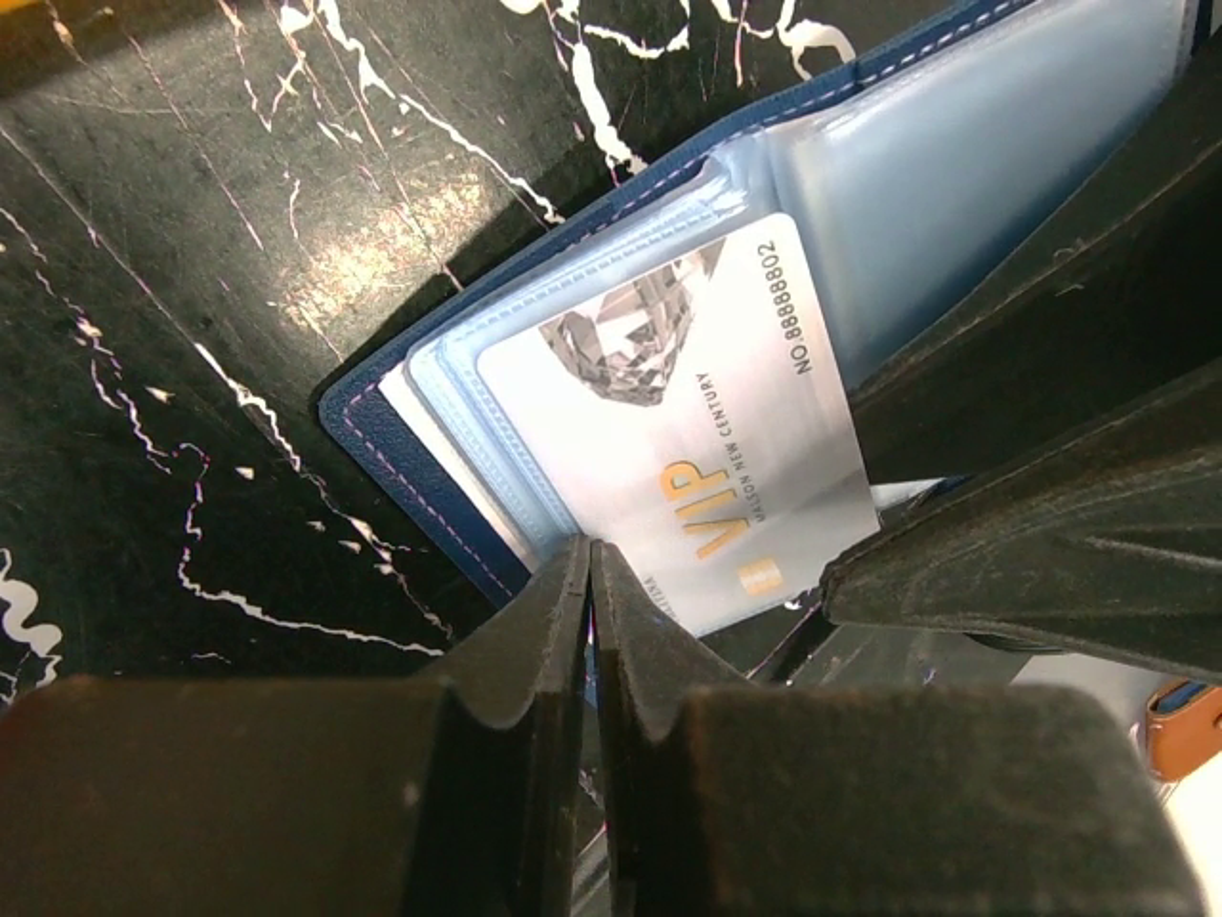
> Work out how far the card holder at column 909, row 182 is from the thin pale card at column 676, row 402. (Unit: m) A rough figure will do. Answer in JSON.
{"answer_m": 0.05}
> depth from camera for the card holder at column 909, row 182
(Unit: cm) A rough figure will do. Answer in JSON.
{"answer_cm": 13}
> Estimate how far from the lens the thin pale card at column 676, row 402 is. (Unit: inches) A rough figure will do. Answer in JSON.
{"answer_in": 5}
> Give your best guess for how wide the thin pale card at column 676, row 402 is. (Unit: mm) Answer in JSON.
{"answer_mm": 54}
